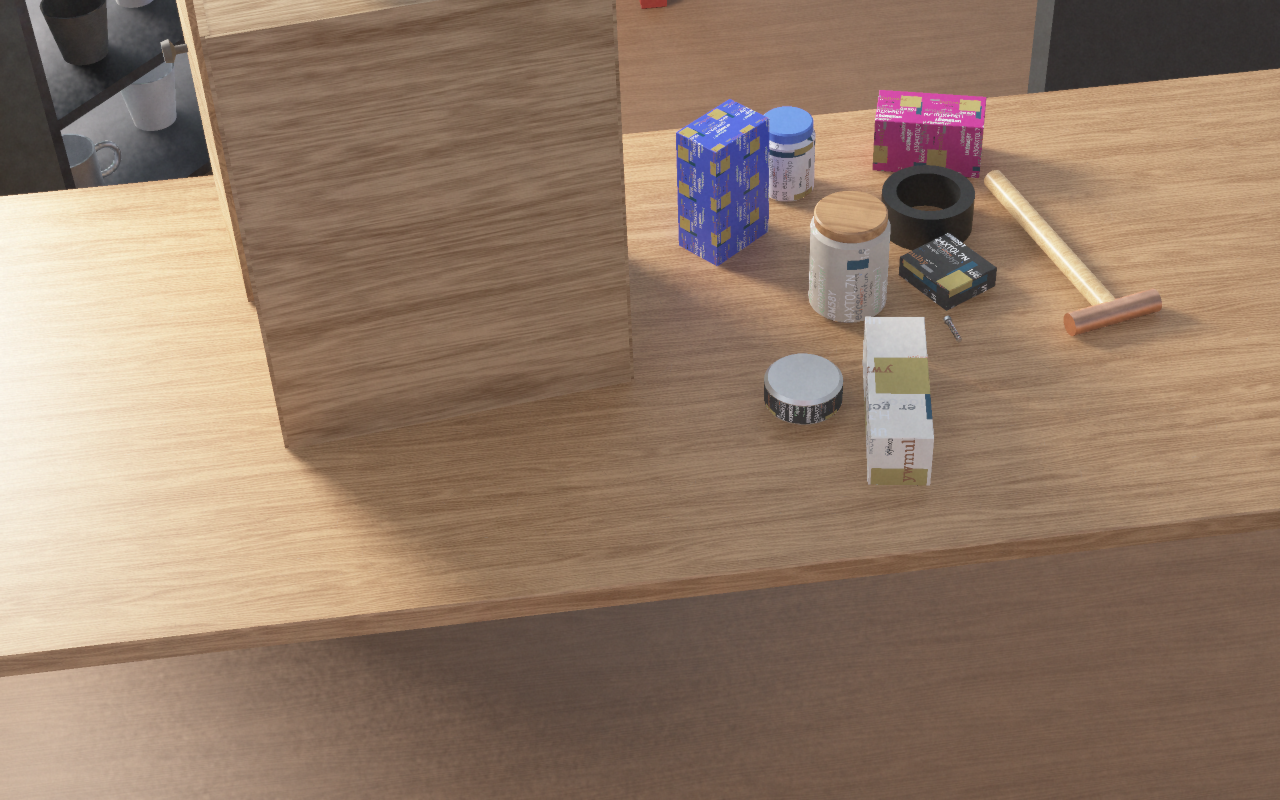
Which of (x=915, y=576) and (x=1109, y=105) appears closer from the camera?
(x=1109, y=105)

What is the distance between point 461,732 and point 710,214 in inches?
38.72

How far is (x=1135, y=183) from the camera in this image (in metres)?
2.48

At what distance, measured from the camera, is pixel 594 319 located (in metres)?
2.16

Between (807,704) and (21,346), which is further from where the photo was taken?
(807,704)

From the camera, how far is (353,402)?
7.059ft

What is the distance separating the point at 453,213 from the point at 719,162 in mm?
388

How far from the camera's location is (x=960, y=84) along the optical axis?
416.4 centimetres

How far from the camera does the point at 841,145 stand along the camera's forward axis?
2.56 meters

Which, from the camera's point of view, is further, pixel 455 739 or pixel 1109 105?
pixel 455 739

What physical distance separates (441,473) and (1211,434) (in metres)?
0.81

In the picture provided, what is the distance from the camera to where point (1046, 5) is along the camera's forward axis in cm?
341.0

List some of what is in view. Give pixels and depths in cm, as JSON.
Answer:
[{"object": "jar", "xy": [791, 153], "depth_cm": 241.9}, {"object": "can", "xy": [803, 389], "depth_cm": 216.2}]

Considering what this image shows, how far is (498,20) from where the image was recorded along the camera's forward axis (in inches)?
74.72

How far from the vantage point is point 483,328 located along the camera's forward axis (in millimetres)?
2132

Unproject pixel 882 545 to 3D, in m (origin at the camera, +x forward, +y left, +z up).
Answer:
(2.035, -0.244, -0.146)

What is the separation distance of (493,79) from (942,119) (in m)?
0.73

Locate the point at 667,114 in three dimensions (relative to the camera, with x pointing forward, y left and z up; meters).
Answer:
(4.119, -0.056, 0.581)
